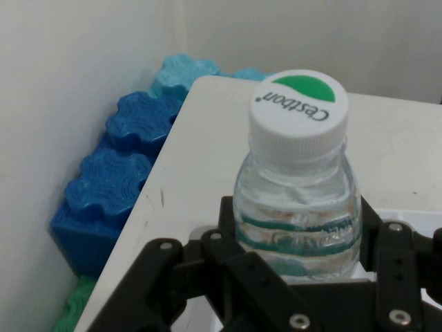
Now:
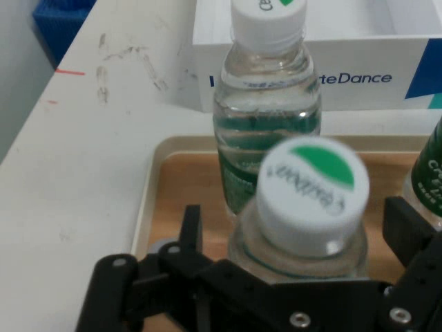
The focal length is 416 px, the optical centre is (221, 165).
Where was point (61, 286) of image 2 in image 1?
out of view
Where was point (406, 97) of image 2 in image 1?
out of view
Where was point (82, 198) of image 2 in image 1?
out of view
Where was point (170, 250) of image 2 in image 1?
on the gripper
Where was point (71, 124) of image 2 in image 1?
out of view
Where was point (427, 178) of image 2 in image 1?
out of view
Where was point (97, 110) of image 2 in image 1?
out of view
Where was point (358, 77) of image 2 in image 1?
out of view
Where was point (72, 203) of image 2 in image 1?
out of view
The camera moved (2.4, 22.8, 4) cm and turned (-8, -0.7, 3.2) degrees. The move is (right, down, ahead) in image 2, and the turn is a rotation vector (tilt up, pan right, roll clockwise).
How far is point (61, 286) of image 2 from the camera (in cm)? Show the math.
In image 1: out of view, so can't triangulate
Depth by eye: about 30.5 cm
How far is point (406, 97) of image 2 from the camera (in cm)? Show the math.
In image 1: out of view, so can't triangulate
Depth by eye: about 36.6 cm
